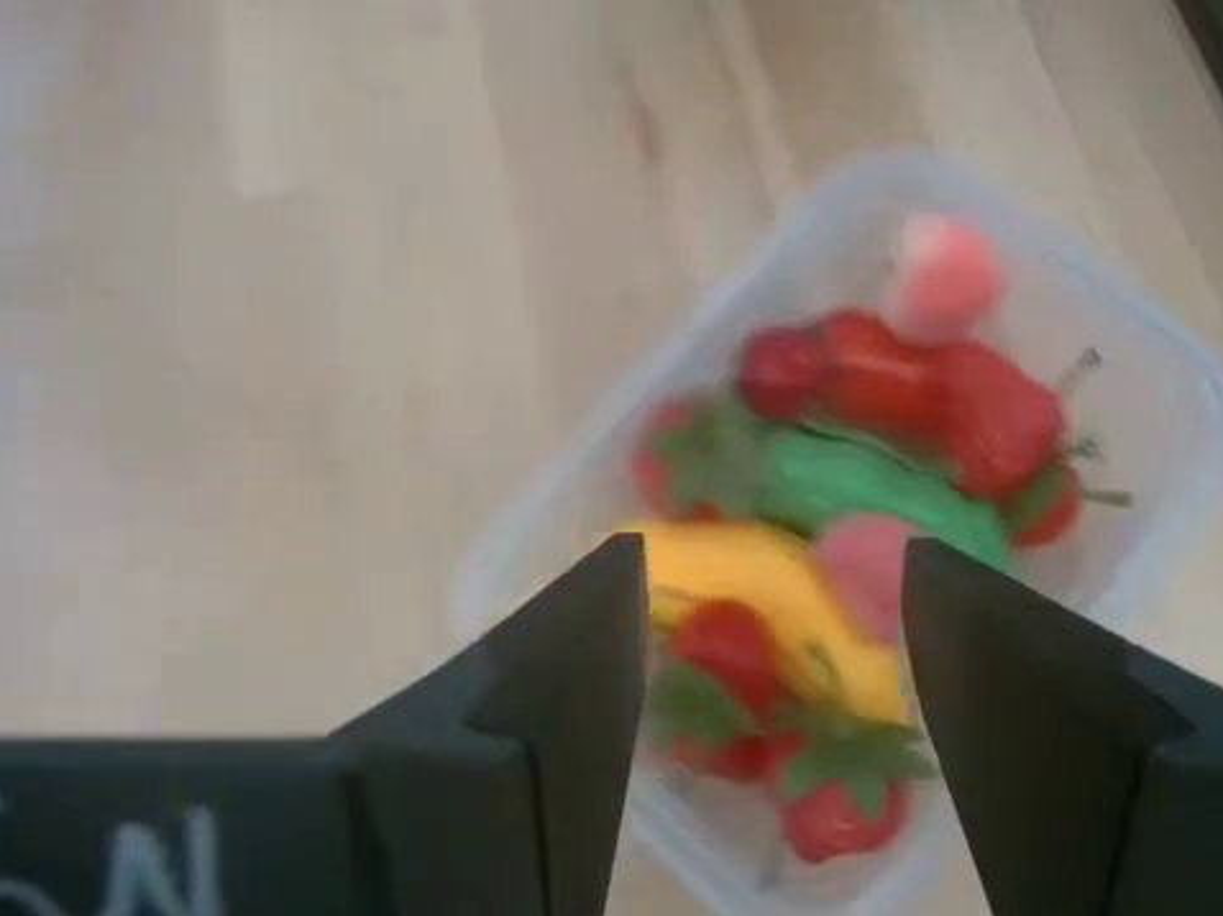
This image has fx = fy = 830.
> To grasp the strawberry near (781, 356), what opening width is needed? Use a full sentence.
Width-wise, the strawberry near (781, 356) comes in at 2.2 cm.
> To pick up the produce near (945, 292), how wide is it across? Use a full sentence.
The true width of the produce near (945, 292) is 2.6 cm.
> Using depth, how far is the produce near (945, 292) from the strawberry near (781, 356)? Use a full sentence.
The distance from the produce near (945, 292) to the strawberry near (781, 356) is 4.3 cm.
